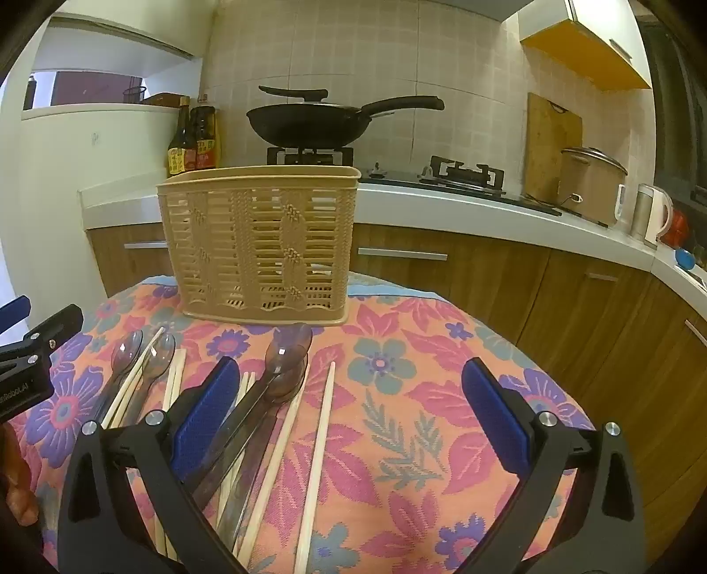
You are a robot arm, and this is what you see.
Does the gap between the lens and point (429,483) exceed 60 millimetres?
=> yes
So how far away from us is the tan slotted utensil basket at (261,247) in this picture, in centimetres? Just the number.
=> 22.2
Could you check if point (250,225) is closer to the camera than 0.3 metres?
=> yes
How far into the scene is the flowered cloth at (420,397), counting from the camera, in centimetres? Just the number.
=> 19.6
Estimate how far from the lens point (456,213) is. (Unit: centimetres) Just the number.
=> 37.6
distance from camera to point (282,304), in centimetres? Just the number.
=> 25.6
